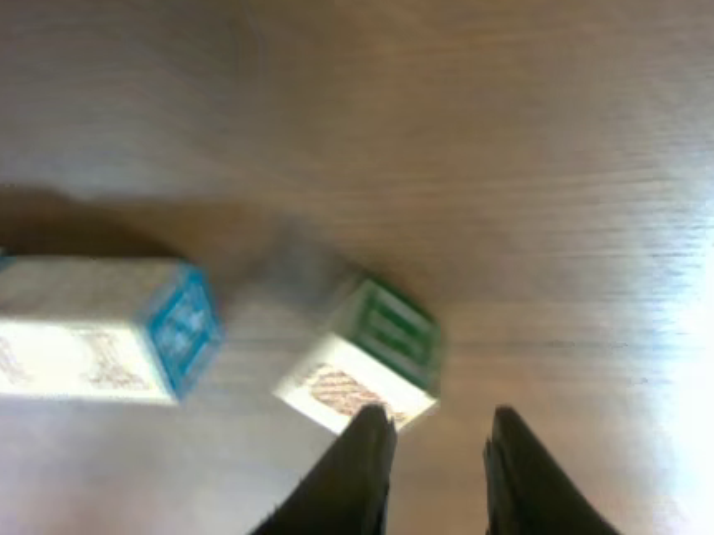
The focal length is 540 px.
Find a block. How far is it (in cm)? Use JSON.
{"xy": [78, 327], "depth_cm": 13.8}
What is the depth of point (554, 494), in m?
0.063
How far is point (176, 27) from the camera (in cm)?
12.7
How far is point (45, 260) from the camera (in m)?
0.162
